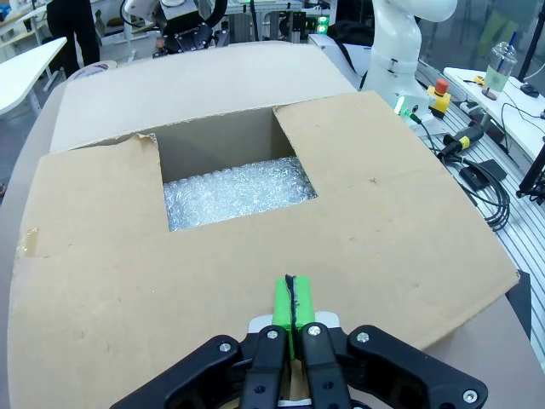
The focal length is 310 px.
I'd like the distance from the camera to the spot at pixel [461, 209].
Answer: roughly 209 mm
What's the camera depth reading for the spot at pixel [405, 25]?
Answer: roughly 536 mm
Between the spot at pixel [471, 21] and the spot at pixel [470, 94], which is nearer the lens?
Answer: the spot at pixel [470, 94]
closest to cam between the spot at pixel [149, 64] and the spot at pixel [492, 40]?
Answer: the spot at pixel [149, 64]
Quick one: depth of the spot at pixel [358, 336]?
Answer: roughly 97 mm
